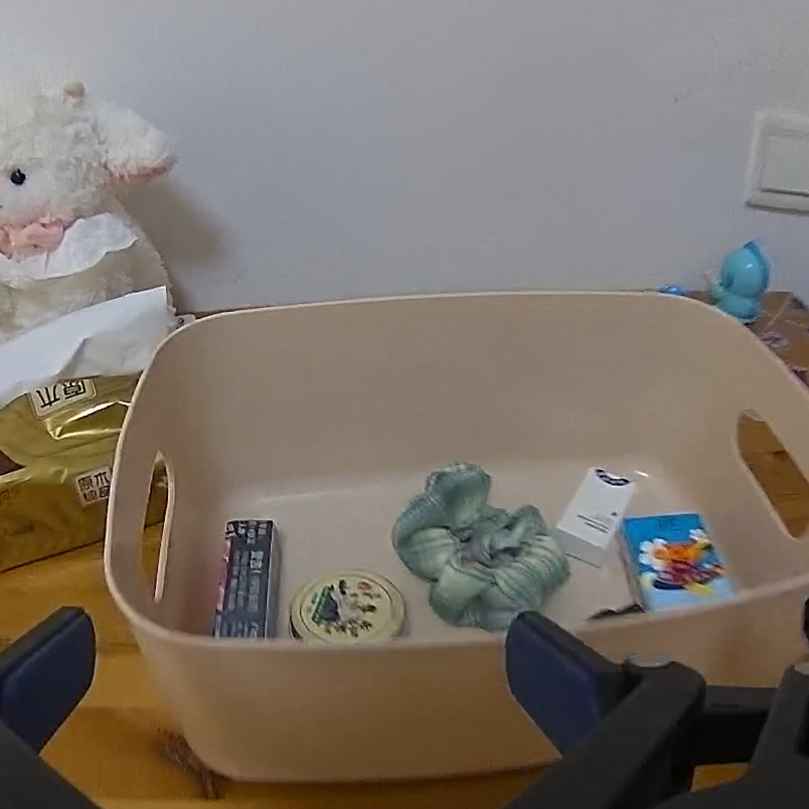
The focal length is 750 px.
Would the centre of the photo get closer to the dark box at (248, 575) if the dark box at (248, 575) were nudged slightly leftward?
a: no
b: yes
Answer:
a
If only the left half of the picture were kept, would the part of the dark box at (248, 575) be cropped out?
a: yes
b: no
Answer:
b
